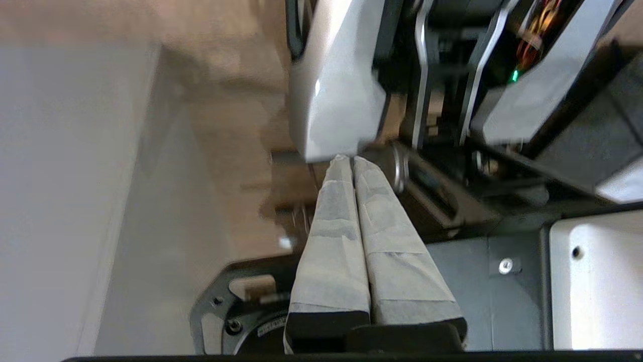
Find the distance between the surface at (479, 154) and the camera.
63.7cm
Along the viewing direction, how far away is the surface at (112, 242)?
47.0cm
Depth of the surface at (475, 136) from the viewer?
69.5cm
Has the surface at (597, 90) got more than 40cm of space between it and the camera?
Yes
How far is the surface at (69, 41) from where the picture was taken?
68.4cm
